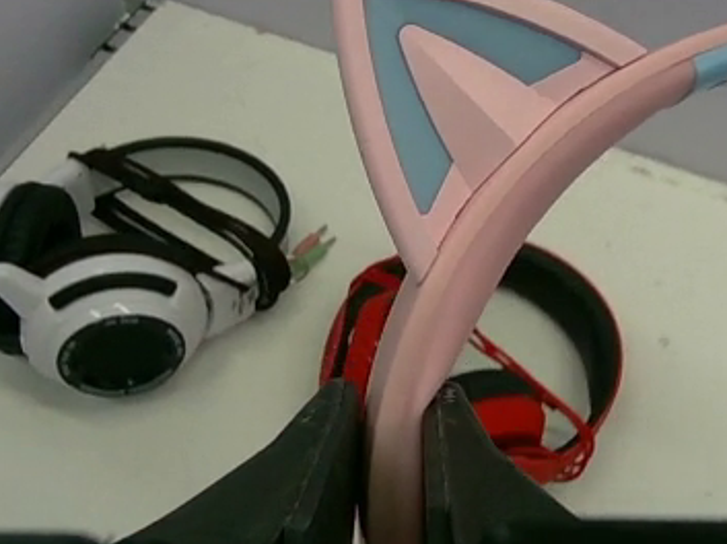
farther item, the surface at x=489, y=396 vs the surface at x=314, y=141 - The surface at x=314, y=141
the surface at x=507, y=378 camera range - 15.9 in
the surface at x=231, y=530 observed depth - 3.1 in
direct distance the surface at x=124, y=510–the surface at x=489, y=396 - 8.2 in
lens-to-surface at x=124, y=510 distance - 17.3 in
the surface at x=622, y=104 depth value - 5.4 in
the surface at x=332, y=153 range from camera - 23.5 in
